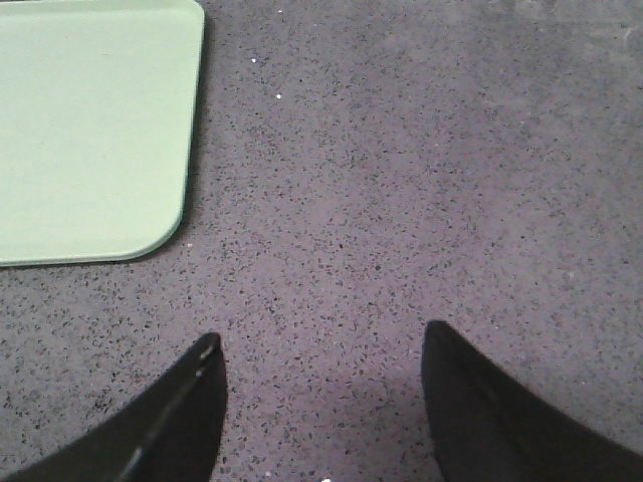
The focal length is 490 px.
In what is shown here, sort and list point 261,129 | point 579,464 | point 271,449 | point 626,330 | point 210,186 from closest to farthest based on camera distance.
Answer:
point 579,464 → point 271,449 → point 626,330 → point 210,186 → point 261,129

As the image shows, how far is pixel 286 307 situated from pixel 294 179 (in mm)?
96

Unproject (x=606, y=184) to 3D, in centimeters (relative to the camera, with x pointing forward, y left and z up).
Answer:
(33.1, -19.1, 3.0)

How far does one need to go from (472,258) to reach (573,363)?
0.077m

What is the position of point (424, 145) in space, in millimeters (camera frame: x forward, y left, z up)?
(354, -76, 60)

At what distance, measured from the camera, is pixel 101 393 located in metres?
0.262

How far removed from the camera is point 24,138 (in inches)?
14.22

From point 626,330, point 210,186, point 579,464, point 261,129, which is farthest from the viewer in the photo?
point 261,129

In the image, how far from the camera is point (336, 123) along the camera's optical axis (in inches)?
14.48

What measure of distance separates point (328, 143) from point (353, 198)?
0.053m

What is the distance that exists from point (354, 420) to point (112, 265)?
0.561ft

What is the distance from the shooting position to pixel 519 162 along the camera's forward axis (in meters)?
0.343

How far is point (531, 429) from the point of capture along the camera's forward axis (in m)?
0.071

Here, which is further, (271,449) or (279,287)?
(279,287)

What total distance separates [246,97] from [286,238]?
134mm

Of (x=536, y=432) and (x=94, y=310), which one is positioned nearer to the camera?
(x=536, y=432)

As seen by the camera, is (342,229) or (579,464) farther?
(342,229)

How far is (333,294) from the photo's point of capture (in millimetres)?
291

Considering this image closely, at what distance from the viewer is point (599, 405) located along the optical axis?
254mm

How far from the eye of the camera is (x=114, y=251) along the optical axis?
0.969 feet

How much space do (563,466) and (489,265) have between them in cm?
25.0

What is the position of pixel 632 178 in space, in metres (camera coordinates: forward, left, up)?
(0.334, -0.210, 0.034)

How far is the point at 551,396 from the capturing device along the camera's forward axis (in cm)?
25.7
